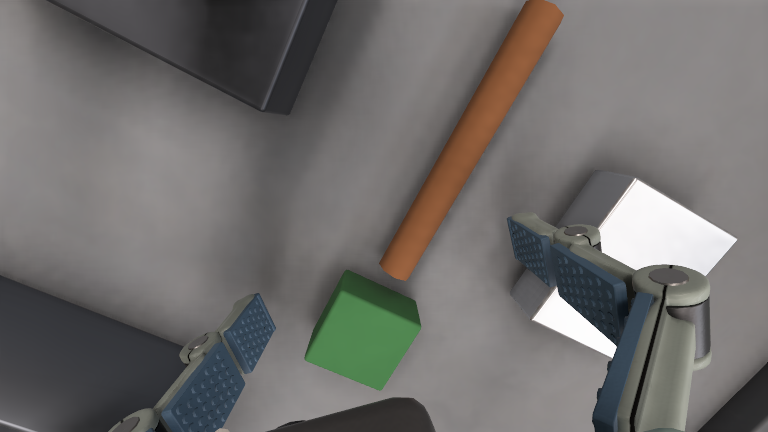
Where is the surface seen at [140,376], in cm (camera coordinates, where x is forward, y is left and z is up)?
(17.4, 13.7, -9.0)

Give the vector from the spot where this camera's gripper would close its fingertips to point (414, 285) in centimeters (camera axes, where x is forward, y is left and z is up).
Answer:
(2.7, -1.8, -1.2)

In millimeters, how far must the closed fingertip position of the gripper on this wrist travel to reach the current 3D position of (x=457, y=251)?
50

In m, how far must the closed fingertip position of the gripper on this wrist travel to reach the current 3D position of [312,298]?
0.058

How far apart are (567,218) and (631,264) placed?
3.7 centimetres

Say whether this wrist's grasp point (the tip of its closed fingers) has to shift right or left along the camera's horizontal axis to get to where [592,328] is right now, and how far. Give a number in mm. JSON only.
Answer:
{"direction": "right", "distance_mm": 114}

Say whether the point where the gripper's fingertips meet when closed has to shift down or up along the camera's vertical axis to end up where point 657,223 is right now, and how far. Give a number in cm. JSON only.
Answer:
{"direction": "up", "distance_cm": 2.9}

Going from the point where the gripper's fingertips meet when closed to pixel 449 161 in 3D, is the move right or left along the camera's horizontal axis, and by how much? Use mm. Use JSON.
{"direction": "right", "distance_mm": 32}

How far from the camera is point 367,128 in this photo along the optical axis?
169mm

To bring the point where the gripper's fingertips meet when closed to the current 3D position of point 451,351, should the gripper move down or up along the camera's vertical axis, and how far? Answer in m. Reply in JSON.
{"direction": "down", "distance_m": 0.060}

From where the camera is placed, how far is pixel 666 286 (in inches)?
3.26

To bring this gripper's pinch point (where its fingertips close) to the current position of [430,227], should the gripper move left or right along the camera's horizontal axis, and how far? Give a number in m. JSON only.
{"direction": "right", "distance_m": 0.024}

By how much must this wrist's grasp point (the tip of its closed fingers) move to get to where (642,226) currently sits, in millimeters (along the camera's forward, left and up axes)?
(-14, -129, 27)

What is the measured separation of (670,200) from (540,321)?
87 millimetres

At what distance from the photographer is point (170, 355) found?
193mm

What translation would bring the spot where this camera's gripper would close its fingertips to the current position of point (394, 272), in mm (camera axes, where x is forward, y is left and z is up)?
(3, -5, 1)

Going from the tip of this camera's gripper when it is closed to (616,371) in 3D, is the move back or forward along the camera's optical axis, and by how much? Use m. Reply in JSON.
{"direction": "back", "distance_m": 0.103}

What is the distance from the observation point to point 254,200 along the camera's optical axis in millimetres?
179

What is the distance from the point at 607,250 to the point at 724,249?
6.1 centimetres

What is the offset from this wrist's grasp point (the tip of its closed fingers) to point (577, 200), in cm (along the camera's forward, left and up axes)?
(0.9, -11.0, 4.1)
